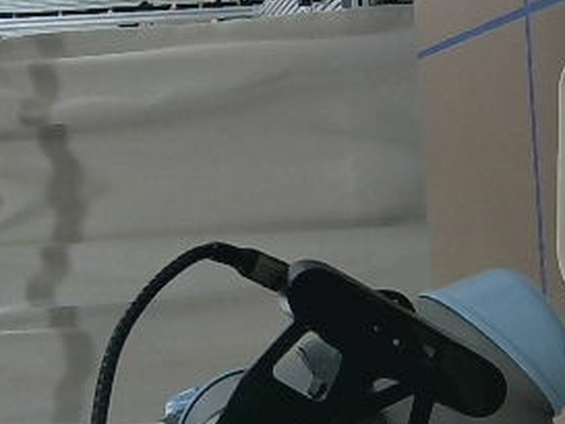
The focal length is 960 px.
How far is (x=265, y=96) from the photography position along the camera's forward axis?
77.98 inches

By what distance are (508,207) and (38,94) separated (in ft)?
3.697

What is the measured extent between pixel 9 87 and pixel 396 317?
1.662 metres

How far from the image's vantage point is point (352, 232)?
2.030 m

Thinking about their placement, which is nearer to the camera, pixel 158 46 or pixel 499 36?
pixel 499 36

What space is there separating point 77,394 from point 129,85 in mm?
652

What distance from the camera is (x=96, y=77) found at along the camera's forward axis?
1935 millimetres

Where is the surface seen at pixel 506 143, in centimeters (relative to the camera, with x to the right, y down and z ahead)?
(25.5, -7.9, 111.8)

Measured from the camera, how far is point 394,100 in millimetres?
2022

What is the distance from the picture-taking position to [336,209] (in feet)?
6.634

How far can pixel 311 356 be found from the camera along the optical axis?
0.416 metres

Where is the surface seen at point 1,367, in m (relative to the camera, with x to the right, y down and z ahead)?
(-0.583, 0.322, 1.958)

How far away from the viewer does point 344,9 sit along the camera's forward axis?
207.1 centimetres

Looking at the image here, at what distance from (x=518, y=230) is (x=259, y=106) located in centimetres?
96.8

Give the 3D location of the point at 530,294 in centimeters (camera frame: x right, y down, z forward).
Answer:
(12.9, 4.3, 51.3)

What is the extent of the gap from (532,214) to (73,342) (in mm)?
1188

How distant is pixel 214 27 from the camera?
1.963 m

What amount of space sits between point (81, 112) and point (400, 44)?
677mm

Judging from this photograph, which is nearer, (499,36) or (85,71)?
(499,36)

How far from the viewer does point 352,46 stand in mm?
1994
